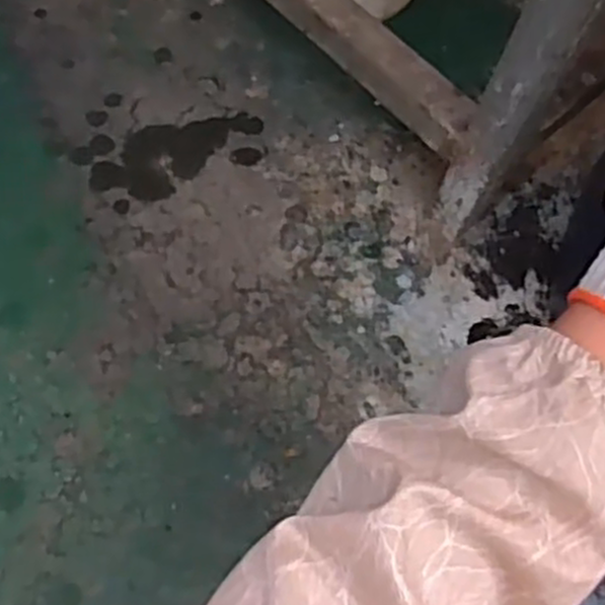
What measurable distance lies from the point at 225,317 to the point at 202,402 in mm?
85

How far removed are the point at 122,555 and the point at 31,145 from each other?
42.1 cm

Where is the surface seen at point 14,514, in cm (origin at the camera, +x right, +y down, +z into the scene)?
(-24.3, 17.7, 68.4)

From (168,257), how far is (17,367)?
17.4cm

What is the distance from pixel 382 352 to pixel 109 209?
305 mm

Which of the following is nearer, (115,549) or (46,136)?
(115,549)

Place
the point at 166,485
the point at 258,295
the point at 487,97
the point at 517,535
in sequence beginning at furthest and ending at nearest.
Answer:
the point at 258,295
the point at 166,485
the point at 487,97
the point at 517,535

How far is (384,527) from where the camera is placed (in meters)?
0.323

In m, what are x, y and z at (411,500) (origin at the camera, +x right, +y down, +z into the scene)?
(0.043, 0.077, 0.331)

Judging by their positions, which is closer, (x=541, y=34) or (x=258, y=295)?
(x=541, y=34)

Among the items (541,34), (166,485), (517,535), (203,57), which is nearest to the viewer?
(517,535)

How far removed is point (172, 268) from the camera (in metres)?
0.784

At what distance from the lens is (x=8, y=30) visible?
0.876 metres

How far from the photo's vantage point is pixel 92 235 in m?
0.788

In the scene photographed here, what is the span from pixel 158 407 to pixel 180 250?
158mm

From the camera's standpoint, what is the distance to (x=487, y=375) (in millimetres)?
352

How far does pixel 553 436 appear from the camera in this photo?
33.0 centimetres

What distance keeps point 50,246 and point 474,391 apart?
1.799ft

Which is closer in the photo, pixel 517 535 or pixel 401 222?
pixel 517 535

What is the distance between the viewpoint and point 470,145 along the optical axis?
686 mm

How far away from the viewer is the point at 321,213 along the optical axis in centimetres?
82.4

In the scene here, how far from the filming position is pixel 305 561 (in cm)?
34.0

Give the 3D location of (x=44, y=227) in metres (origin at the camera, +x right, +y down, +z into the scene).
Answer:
(-0.260, -0.075, 0.791)
